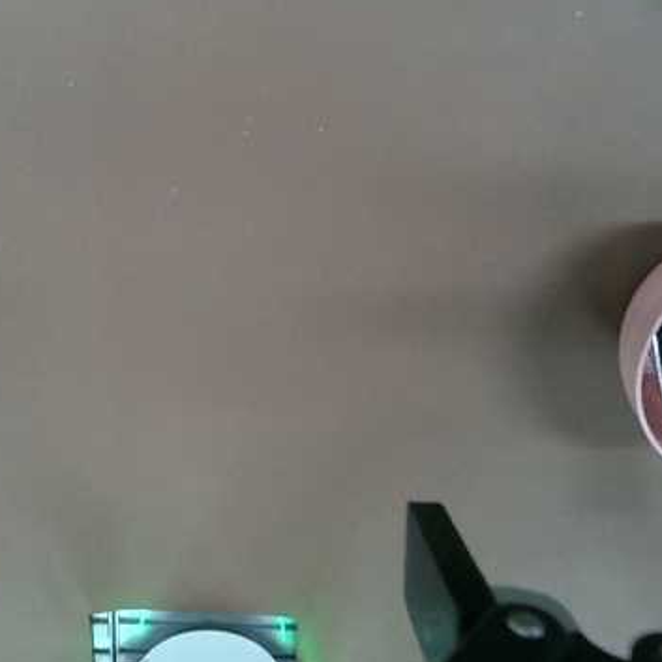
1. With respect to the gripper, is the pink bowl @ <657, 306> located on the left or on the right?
Pretty sure it's right.
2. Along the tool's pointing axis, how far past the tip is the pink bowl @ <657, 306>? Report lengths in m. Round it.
0.32 metres forward.
